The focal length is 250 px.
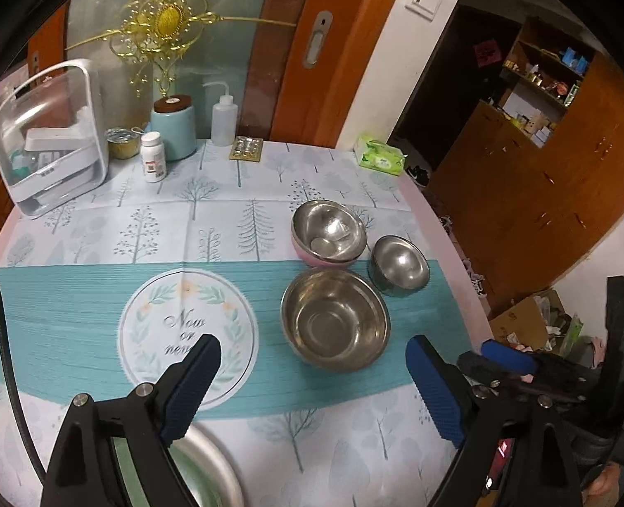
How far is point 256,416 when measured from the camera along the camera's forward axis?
260 millimetres

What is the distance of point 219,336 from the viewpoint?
0.310 meters

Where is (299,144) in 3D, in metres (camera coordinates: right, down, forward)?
(-0.036, -0.312, 0.681)

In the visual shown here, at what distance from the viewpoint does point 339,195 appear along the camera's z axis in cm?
55.7

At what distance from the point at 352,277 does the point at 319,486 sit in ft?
0.981

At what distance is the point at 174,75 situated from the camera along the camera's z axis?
0.441 m

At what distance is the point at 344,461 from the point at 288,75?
76.2 centimetres

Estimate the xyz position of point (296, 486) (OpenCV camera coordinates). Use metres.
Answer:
(-0.018, 0.282, 0.212)

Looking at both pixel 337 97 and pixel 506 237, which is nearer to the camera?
pixel 337 97

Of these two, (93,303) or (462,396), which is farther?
(93,303)

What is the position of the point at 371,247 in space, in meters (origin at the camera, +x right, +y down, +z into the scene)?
(0.115, -0.012, 0.486)

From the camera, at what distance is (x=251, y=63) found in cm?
48.7

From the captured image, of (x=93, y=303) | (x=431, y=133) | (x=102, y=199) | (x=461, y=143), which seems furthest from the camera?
(x=431, y=133)

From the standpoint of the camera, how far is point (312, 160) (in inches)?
24.40

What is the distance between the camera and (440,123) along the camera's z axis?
2.320 m

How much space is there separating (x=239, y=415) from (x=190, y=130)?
1.801 feet

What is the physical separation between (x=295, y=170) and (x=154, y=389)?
559 mm

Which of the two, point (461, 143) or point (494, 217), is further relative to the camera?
point (461, 143)

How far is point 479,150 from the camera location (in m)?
1.604

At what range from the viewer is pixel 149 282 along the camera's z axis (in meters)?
0.323

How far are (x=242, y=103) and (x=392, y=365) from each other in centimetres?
69.0

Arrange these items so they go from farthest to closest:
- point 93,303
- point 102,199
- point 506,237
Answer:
point 506,237 → point 102,199 → point 93,303

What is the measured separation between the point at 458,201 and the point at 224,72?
6.510 feet
